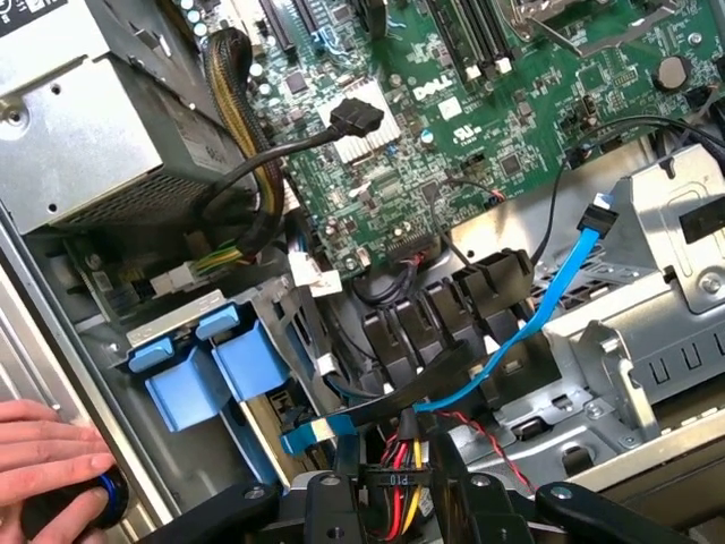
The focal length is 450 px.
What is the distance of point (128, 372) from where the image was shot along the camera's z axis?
0.19m

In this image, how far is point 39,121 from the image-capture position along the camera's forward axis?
0.542ft

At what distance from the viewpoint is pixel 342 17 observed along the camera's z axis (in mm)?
300

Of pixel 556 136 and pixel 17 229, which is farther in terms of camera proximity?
pixel 556 136

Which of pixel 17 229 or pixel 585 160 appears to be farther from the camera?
pixel 585 160

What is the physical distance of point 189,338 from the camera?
0.628 ft

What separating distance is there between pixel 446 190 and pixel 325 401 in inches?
6.84

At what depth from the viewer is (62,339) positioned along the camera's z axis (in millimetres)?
171

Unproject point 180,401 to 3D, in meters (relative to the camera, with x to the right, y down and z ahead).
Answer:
(-0.077, 0.053, 0.188)

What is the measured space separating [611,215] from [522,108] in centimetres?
13.1

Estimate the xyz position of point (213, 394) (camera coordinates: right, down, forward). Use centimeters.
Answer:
(-6.4, 5.1, 19.1)

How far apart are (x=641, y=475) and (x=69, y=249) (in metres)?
0.26

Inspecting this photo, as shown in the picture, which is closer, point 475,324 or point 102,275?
point 102,275

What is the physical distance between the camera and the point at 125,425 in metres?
0.18

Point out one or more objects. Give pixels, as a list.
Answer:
- blue SATA cable [555, 295]

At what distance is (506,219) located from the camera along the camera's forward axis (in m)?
0.33

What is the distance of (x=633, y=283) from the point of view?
0.24 metres

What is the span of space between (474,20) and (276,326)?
24.5 cm
